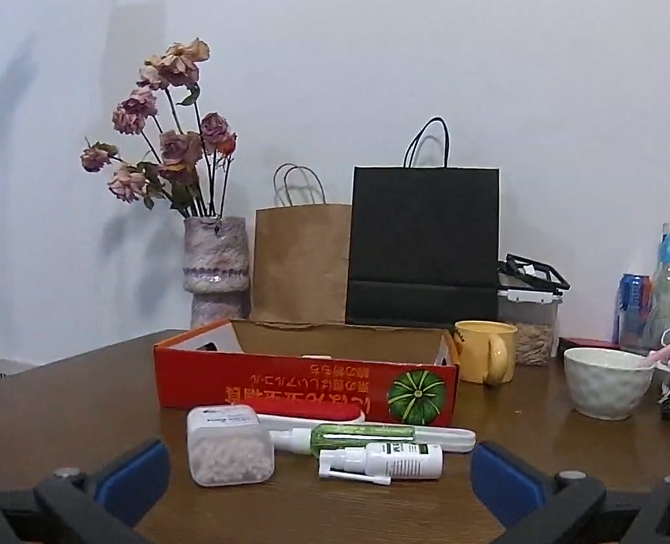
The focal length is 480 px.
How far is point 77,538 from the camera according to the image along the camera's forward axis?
6.0 cm

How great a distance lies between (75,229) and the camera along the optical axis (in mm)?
1129

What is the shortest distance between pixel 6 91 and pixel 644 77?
1713 millimetres

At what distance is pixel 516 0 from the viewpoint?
812mm

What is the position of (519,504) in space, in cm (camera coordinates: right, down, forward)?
(4.3, 5.2, 9.6)

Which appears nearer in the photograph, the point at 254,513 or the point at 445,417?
the point at 254,513

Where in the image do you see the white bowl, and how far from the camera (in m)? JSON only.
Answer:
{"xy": [607, 383], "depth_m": 0.462}

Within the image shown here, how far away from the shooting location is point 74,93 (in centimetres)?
111.9

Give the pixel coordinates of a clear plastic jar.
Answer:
[231,447]

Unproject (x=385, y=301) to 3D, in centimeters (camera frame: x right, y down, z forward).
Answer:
(8.4, 4.8, 80.5)

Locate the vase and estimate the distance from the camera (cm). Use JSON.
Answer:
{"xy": [218, 269], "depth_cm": 88.6}

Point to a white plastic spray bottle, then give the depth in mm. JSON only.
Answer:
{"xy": [386, 462], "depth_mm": 346}

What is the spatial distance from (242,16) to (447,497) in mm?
1036

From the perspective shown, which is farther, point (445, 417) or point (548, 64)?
point (548, 64)

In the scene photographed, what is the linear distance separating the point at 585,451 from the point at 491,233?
16.66 inches

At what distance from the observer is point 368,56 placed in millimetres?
902

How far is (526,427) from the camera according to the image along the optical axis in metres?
0.467

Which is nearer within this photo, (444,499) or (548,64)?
(444,499)

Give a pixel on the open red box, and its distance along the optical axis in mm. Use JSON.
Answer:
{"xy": [308, 386], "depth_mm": 471}

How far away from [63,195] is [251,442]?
43.00 inches

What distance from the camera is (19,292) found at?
1.207 m

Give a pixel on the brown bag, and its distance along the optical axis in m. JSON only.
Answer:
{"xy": [299, 262], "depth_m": 0.893}

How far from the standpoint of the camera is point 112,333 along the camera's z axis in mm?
1109
